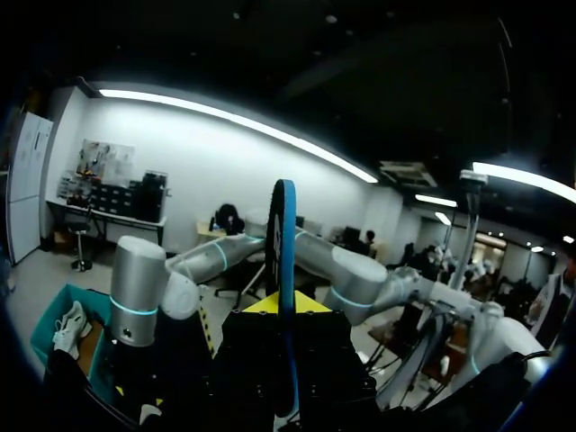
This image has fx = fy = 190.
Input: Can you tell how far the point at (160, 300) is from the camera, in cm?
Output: ~26.5 centimeters
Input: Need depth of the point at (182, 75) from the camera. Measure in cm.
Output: ~194.2 centimeters
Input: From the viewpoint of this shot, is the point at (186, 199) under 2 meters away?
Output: No
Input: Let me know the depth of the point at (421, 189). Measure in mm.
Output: ~3979 millimeters
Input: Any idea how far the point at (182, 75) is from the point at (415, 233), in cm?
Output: ~869.9 centimeters
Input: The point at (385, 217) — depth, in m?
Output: ~4.522 meters
